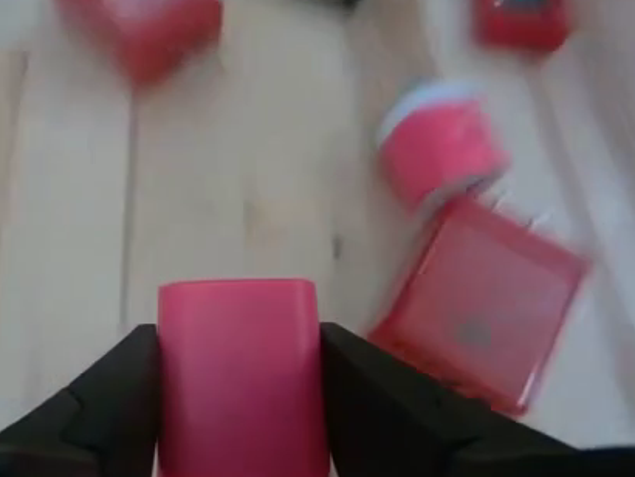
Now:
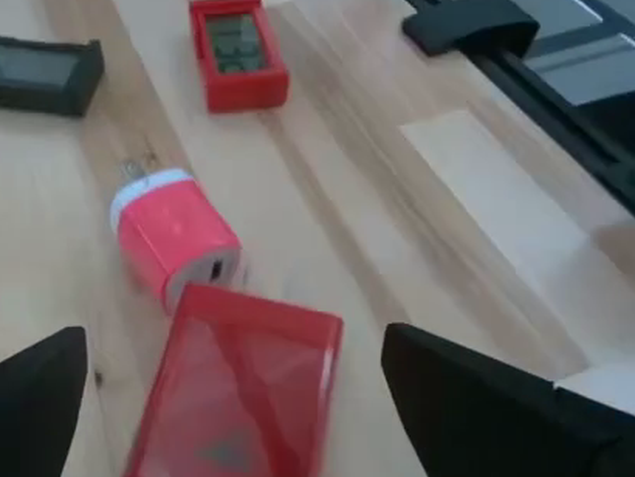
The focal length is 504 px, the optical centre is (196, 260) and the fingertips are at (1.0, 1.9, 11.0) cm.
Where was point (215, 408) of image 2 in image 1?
[467, 299]
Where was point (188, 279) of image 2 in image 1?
[453, 191]
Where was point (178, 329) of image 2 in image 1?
[445, 229]
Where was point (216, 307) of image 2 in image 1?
[480, 222]
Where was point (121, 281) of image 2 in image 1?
[366, 171]
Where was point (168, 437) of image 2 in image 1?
[424, 309]
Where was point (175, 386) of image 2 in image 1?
[436, 272]
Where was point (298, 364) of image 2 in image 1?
[543, 286]
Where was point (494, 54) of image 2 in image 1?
out of view
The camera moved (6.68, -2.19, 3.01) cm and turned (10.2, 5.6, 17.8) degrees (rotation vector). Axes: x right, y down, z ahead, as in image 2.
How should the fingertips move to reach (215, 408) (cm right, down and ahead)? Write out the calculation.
Match in image 1: (467, 299)
Lens distortion: small
With the camera's turn undone = (467, 299) rotated by (-10.2, -5.6, -17.8) degrees = (423, 310)
Disparity in x = 423 - 215 = 208 px
Pixels from centre = 423 - 196 = 227 px
Depth = (focal length * move right - pixels from centre * move ahead) / disparity = (504 * 6.68 - 227 * 3.01) / 208 = (3366.72 - 683.27) / 208 = 2683.45 / 208 = 12.9 cm
Right of the camera = (x - centre x) * depth / focal length = (215 - 196) * 12.9 / 504 = 0.5 cm
Down from the camera = (y - centre y) * depth / focal length = (408 - 260) * 12.9 / 504 = 3.8 cm
Offset = (right, down, depth) - fingertips = (0.5, 3.8, 12.9) - (1.0, 1.9, 11.0) = (-0.5, 1.9, 1.9) cm
Between the fingers? no
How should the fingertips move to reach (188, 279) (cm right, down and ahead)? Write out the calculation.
Match in image 1: (453, 191)
Lens distortion: small
With the camera's turn undone = (453, 191) rotated by (-10.2, -5.6, -17.8) degrees = (372, 218)
Disparity in x = 372 - 188 = 184 px
Pixels from centre = 372 - 196 = 176 px
Depth = (focal length * move right - pixels from centre * move ahead) / disparity = (504 * 6.68 - 176 * 3.01) / 184 = (3366.72 - 529.76) / 184 = 2836.96 / 184 = 15.4 cm
Right of the camera = (x - centre x) * depth / focal length = (188 - 196) * 15.4 / 504 = -0.2 cm
Down from the camera = (y - centre y) * depth / focal length = (279 - 260) * 15.4 / 504 = 0.6 cm
Offset = (right, down, depth) - fingertips = (-0.2, 0.6, 15.4) - (1.0, 1.9, 11.0) = (-1.2, -1.3, 4.4) cm
Between the fingers? no
